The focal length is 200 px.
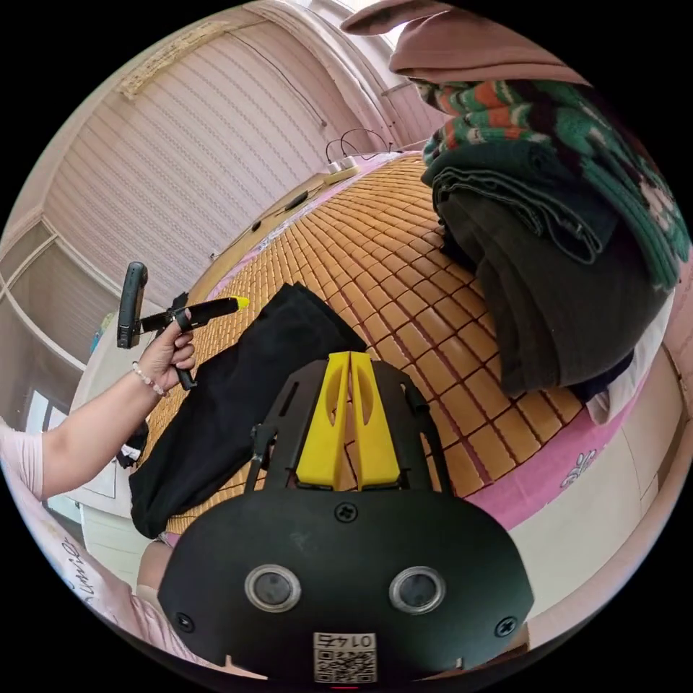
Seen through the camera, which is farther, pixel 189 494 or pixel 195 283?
pixel 195 283

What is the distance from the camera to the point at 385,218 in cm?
32.7

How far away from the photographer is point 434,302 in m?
0.192

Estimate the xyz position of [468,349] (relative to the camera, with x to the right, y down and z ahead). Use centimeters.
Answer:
(10.4, -0.3, 15.4)

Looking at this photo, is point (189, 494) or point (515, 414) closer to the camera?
point (515, 414)

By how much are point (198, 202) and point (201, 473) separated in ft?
5.974

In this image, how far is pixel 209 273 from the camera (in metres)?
1.182

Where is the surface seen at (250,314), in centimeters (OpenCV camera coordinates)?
(-22.2, -8.7, 42.4)

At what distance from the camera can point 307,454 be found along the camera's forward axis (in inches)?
2.54

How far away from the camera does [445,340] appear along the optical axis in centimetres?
17.0

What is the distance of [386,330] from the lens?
207mm

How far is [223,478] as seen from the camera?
226 mm

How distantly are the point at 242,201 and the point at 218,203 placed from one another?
0.201 m

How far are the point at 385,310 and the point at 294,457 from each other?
188mm

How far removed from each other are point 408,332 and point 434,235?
0.165 meters

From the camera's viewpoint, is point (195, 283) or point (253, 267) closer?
point (253, 267)

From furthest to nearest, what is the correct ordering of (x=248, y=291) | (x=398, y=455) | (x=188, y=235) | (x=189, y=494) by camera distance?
(x=188, y=235)
(x=248, y=291)
(x=189, y=494)
(x=398, y=455)

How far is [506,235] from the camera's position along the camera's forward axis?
0.099m

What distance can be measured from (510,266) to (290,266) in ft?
1.396

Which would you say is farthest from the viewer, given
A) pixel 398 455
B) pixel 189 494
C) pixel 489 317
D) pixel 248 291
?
pixel 248 291

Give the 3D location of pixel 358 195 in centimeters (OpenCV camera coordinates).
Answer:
(3.0, -44.0, 46.6)

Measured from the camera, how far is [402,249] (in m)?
0.255

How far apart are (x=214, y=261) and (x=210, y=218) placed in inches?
14.53
